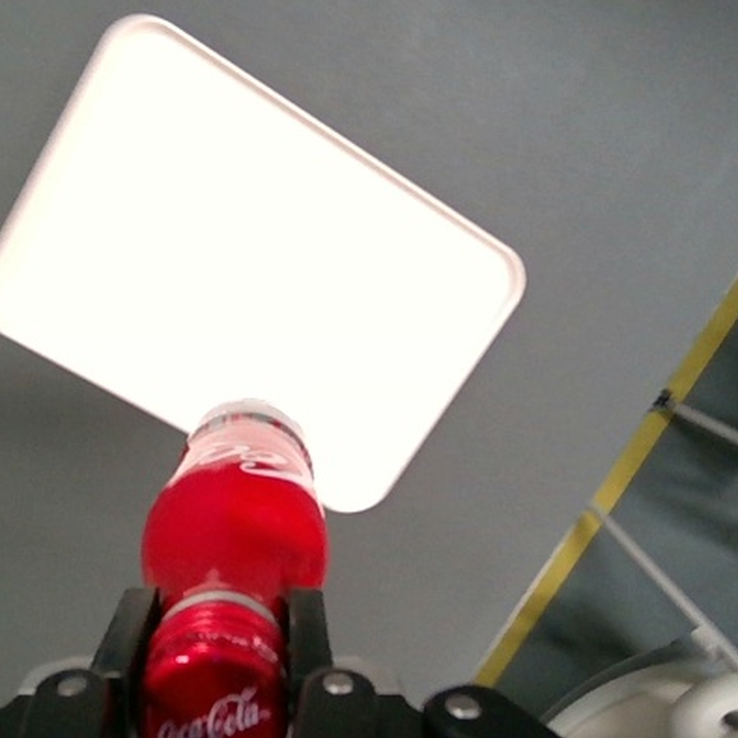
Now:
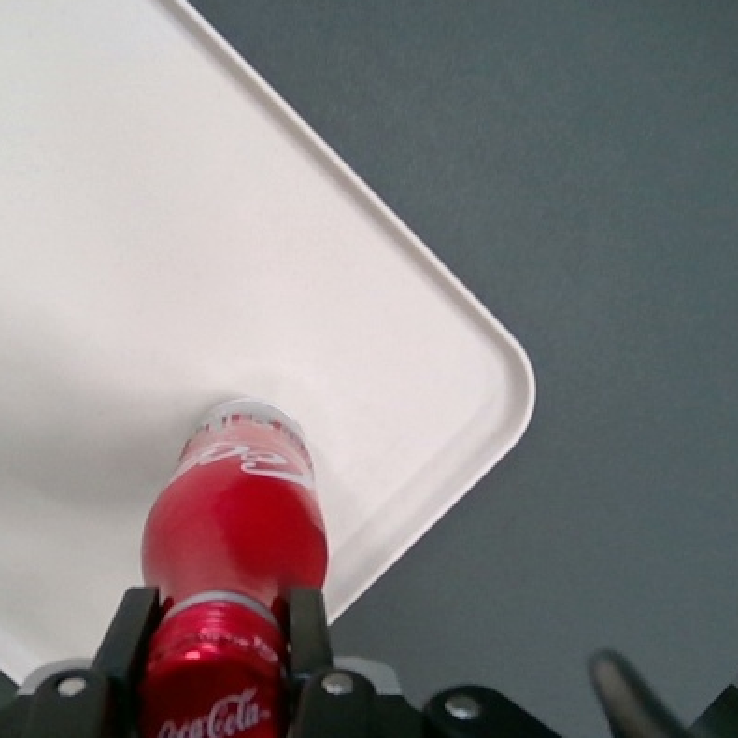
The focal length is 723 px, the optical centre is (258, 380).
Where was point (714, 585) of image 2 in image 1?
[619, 361]
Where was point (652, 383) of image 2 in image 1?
[569, 264]
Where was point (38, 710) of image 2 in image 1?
on the gripper
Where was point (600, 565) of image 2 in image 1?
[558, 364]
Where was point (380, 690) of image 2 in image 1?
on the gripper
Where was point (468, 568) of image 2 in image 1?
[489, 380]
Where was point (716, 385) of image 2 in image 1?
[603, 257]
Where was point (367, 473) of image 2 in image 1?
[429, 343]
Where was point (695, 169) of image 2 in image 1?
[573, 147]
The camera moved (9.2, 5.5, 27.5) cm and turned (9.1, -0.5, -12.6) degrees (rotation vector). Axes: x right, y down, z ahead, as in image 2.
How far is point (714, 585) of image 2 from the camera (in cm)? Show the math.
Match in image 1: (619, 361)
Lens distortion: small
Without the rotation = (619, 361) rotated by (-9.1, 0.5, 12.6) degrees = (616, 558)
Parallax in x = 616 - 714 = -98 px
Pixels from centre = 616 - 258 = 358 px
Depth = (focal length × move right - pixels from centre × move ahead) / parallax = (723 × 9.2 - 358 × 27.5) / (-98) = (6651.6 - 9845) / (-98) = -3193.4 / (-98) = 32.6 cm
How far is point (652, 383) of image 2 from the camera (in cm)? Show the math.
Match in image 1: (569, 264)
Lens distortion: small
Without the rotation = (569, 264) rotated by (-9.1, 0.5, 12.6) degrees = (580, 450)
Parallax in x = 580 - 652 = -72 px
Pixels from centre = 580 - 258 = 322 px
Depth = (focal length × move right - pixels from centre × move ahead) / parallax = (723 × 9.2 - 322 × 27.5) / (-72) = (6651.6 - 8855) / (-72) = -2203.4 / (-72) = 30.6 cm
